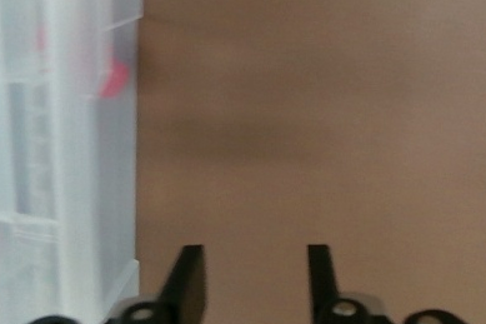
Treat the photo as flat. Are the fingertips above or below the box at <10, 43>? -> below
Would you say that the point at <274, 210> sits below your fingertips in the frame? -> no
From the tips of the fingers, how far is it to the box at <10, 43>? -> 14.9 centimeters
